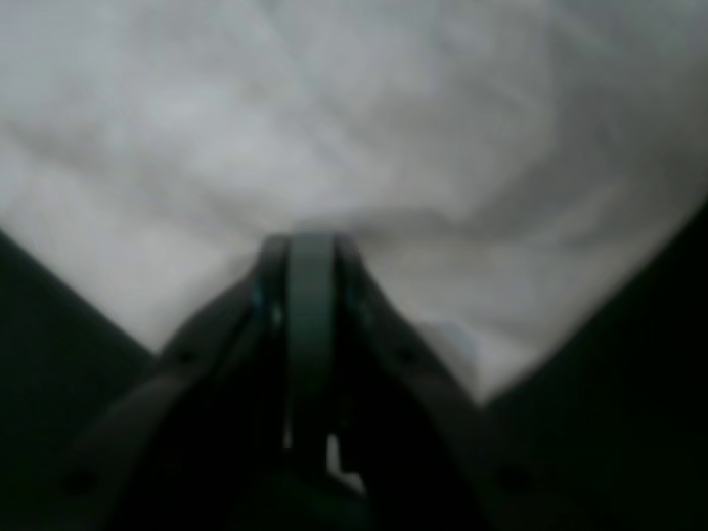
**Question:** Where along the depth axis is point x=511, y=324, counting from the camera (centimeters)?
**Answer:** 14.1 cm

**Question:** Please give distance of point x=100, y=320 from point x=183, y=72. Report lengths in centimeters.
**Answer:** 6.6 cm

**Question:** What's the distance to point x=167, y=201 from the camera position (centimeters)?
**Answer:** 13.4 cm

**Question:** distance camera point x=307, y=511
Report lengths in centimeters.
**Answer:** 15.0 cm

**Question:** What's the depth to point x=81, y=278 (centimeters)?
**Answer:** 13.8 cm

**Question:** If I drew a straight line from point x=307, y=511 to point x=81, y=278, how long would it be (centimeters)?
**Answer:** 8.8 cm

**Question:** Report the depth value at point x=100, y=320. Report lengths in centimeters.
**Answer:** 14.0 cm

